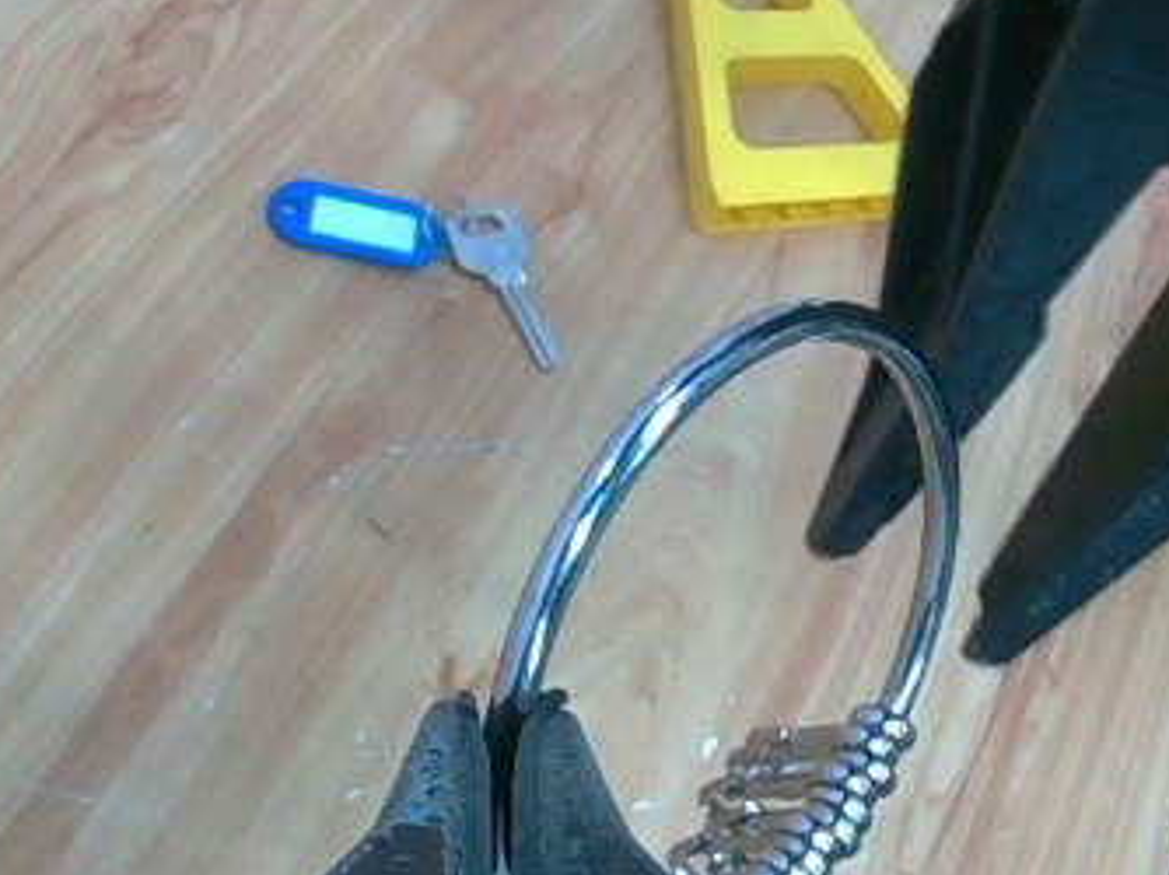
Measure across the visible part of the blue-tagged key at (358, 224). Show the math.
Real size ≈ 4.8 cm
Endpoints: (267, 204), (438, 243)
Size in the image = √((438 − 267)² + (243 − 204)²) = 175 px
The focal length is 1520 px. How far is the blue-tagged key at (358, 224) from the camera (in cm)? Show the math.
Distance = focal length × real size / size in the image = 1520 × 4.8 / 175 = 41.7 cm
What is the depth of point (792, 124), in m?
0.49
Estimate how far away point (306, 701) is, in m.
0.37
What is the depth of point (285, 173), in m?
0.42
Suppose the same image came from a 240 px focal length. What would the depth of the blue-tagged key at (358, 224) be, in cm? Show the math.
Distance = focal length × real size / size in the image = 240 × 4.8 / 175 = 6.6 cm
